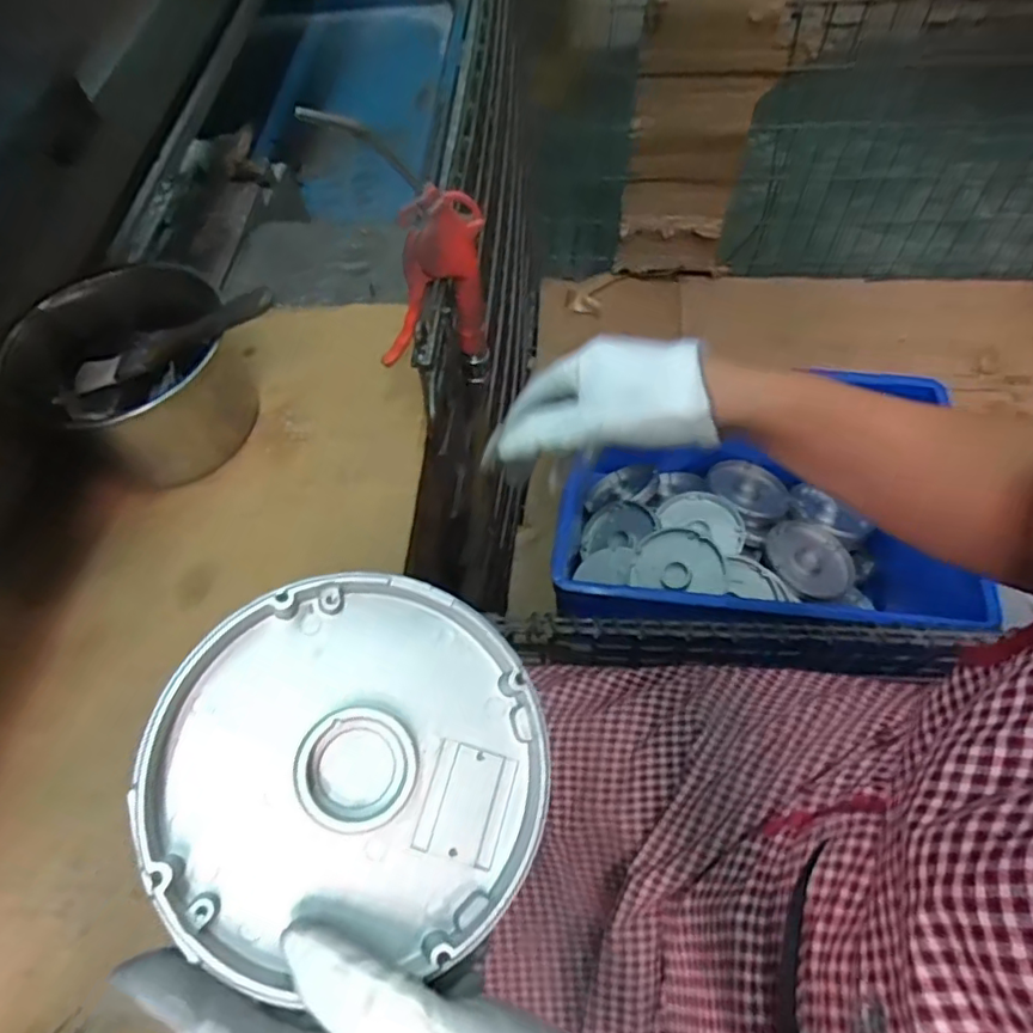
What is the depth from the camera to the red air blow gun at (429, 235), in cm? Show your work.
Edges: (354, 121), (393, 367)
Real span across the view ≈ 18.0 cm
Apparent span = sqrt((393 - 354)^2 + (367 - 121)^2) = 249 px
Focal length ≈ 680 px
Depth = focal length * real span / apparent span = 680 * 18.0 / 249 = 49.2 cm
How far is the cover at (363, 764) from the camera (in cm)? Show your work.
Edges: (298, 581), (298, 1010)
Real span across the view ≈ 15.7 cm
Apparent span = 1010 - 581 = 429 px
Depth = focal length * real span / apparent span = 680 * 15.7 / 429 = 24.9 cm
